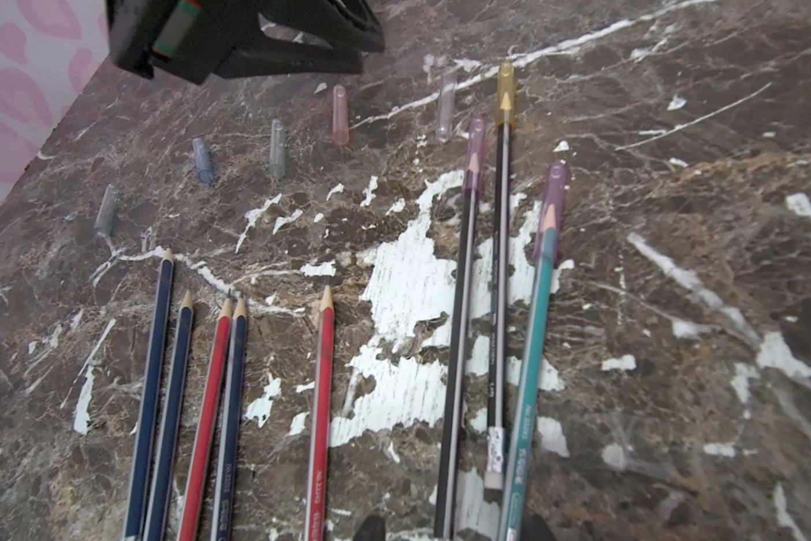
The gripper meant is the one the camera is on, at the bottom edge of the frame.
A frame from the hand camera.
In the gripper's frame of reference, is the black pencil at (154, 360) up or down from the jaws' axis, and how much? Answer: For the arm to point straight at the black pencil at (154, 360), its up/down shift in the gripper's frame is 28 mm down.
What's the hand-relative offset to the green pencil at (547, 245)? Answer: Shift 39 mm right, 41 mm up and 93 mm forward.
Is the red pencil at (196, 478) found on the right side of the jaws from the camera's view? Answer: No.
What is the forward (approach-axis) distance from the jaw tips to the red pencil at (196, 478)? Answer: About 61 mm.
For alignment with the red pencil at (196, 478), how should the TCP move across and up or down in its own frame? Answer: To line the gripper up with the red pencil at (196, 478) in its own frame, it should move 113 mm left and 50 mm down.
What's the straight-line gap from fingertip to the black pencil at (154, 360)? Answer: 202 mm away.
